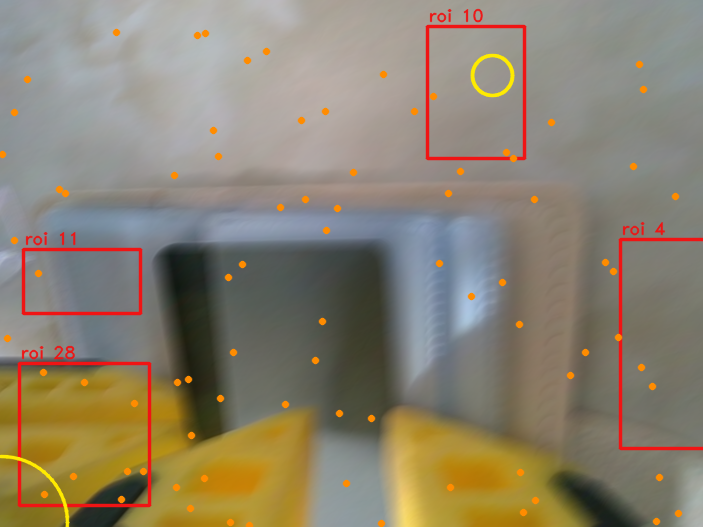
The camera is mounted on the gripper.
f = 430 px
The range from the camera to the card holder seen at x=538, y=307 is 7.6 cm.
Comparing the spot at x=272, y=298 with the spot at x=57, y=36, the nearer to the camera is the spot at x=272, y=298.
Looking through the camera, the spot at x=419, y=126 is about 8.2 cm away.
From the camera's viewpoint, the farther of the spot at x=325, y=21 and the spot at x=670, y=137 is the spot at x=325, y=21.
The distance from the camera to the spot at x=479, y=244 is 7.8 cm.
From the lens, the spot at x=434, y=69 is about 7.8 cm away.
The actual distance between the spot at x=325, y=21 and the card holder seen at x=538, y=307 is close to 6.9 cm.
